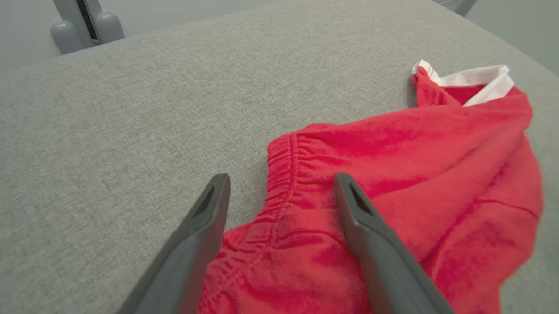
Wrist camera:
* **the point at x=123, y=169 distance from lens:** 5.8 in
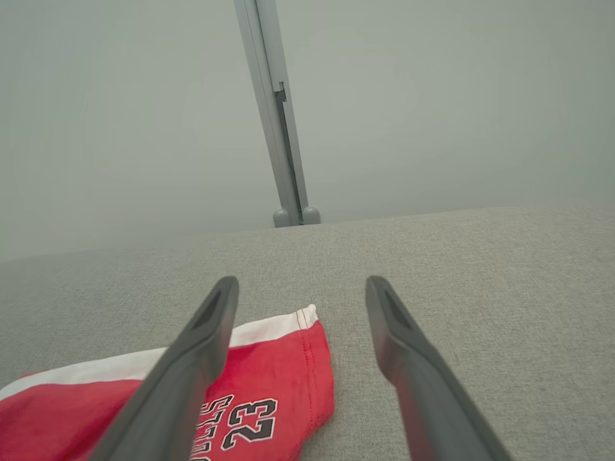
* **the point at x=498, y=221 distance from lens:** 14.5 in
